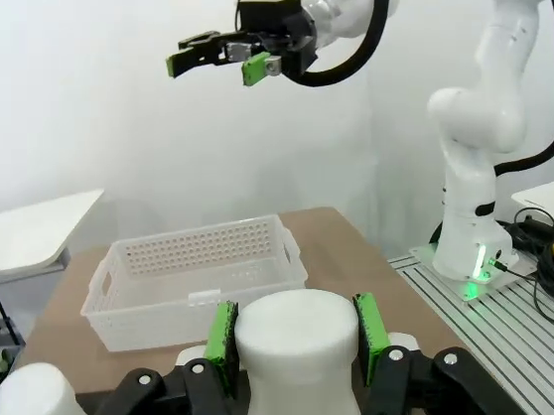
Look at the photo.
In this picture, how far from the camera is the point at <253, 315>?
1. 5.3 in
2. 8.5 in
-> 1
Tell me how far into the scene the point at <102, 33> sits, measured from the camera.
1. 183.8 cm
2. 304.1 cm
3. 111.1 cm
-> 3
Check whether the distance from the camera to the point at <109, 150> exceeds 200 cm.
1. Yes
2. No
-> 2
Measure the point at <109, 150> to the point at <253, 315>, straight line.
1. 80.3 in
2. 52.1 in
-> 2
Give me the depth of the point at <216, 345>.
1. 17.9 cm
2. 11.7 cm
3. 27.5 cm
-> 2
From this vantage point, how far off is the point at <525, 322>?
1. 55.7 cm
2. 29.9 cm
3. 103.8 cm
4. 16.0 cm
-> 1
